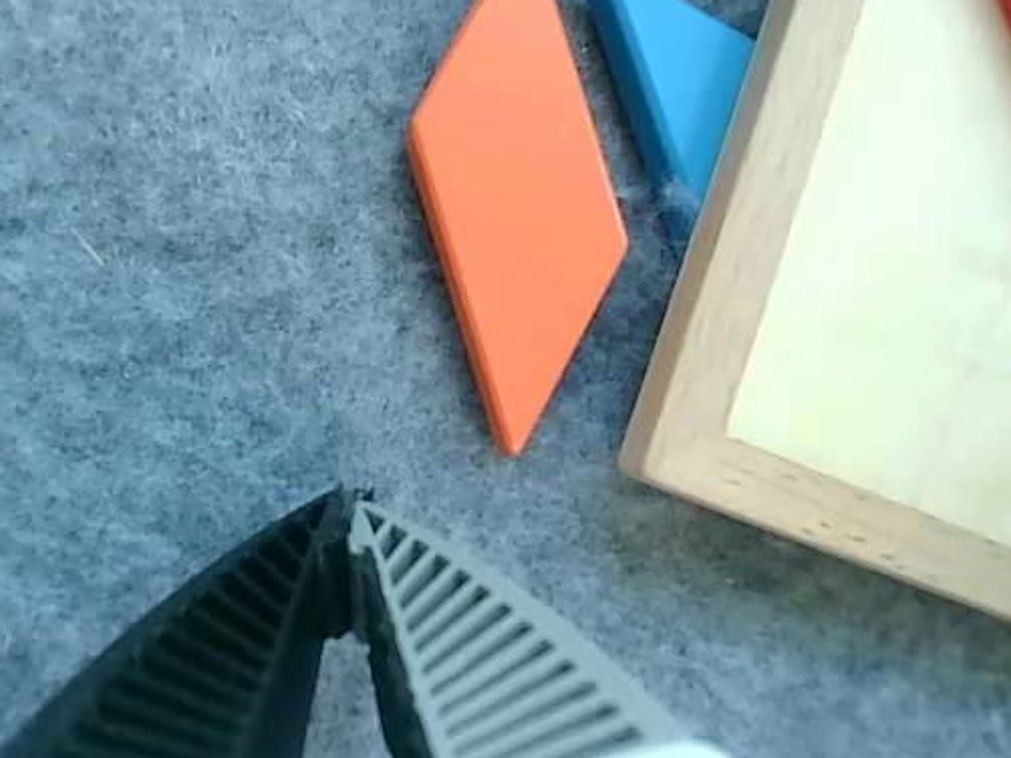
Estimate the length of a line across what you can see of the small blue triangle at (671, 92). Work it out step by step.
True span ~ 1.9 cm
Endpoints: (622, 110), (747, 65)
Apparent span = sqrt((747 - 622)**2 + (110 - 65)**2) = 133 px
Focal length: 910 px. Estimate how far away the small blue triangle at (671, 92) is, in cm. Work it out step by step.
Distance = focal length * true span / apparent span = 910 * 1.9 / 133 = 13.0 cm
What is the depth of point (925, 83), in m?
0.14
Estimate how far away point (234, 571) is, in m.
0.11
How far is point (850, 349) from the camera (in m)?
0.13
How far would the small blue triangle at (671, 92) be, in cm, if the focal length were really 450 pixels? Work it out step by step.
Distance = focal length * true span / apparent span = 450 * 1.9 / 133 = 6.4 cm
